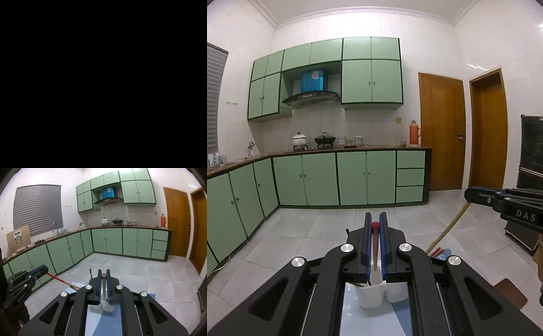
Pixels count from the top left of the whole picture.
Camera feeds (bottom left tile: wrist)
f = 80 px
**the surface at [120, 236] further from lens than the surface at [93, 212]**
no

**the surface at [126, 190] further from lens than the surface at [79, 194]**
no

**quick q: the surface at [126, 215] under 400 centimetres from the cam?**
yes

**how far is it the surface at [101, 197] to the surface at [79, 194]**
75 centimetres

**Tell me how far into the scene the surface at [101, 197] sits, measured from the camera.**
217 centimetres

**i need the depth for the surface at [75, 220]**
230 centimetres

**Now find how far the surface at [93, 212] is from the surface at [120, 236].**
144 centimetres

